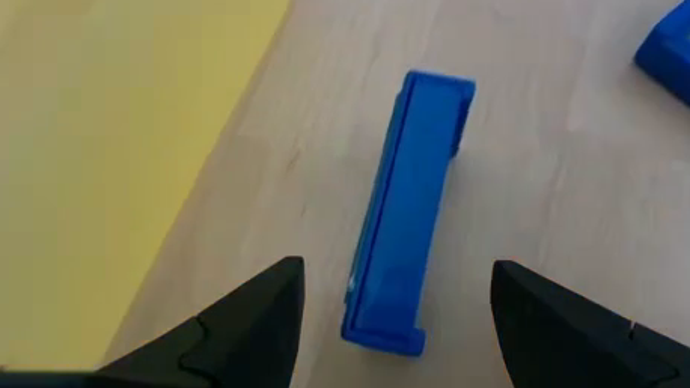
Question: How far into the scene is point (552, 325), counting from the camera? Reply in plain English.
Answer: The camera sees point (552, 325) at a depth of 0.078 meters.

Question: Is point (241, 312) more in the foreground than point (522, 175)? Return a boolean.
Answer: True

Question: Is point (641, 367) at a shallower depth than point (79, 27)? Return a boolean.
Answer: True

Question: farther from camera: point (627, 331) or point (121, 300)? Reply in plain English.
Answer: In this photo, of point (627, 331) and point (121, 300), the more distant one is point (121, 300).

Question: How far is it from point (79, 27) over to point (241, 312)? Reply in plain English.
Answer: Between point (79, 27) and point (241, 312), the distance is 0.148 meters.

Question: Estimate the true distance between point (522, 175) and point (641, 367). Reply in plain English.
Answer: Point (522, 175) and point (641, 367) are 0.083 meters apart.

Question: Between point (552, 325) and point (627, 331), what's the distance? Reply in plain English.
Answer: The estimated distance from point (627, 331) to point (552, 325) is 0.011 meters.

